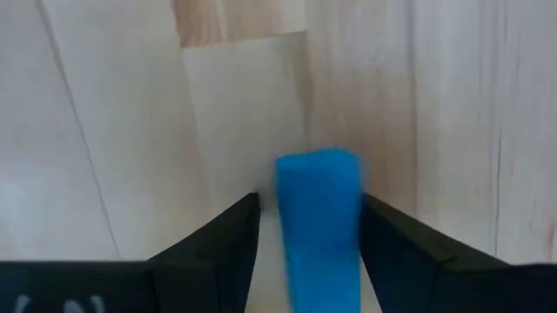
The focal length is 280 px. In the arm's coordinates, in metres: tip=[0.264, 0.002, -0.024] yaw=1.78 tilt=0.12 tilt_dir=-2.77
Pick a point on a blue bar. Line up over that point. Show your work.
Blue bar: at (318, 204)
Where the gripper would land: (310, 206)
Error right in the image: about 0.001 m
Error up in the image: about 0.008 m
Image right, in the arm's axes = (cos(yaw), sin(yaw)) = (cos(1.78), sin(1.78)) = (-0.208, 0.978)
Image up, in the arm's axes = (-sin(yaw), cos(yaw)) = (-0.978, -0.208)
Move = error right * image right + error up * image up = 0.001 * (-0.208, 0.978) + 0.008 * (-0.978, -0.208) = (-0.008, -0.001) m
Target = tip + move = (0.264, 0.002) + (-0.008, -0.001) = (0.256, 0.001) m
Length of the move = sqrt((-0.008)^2 + (-0.001)^2) = 0.008 m
Lined up already (within 0.02 m)? 0.008 < 0.02, so yes
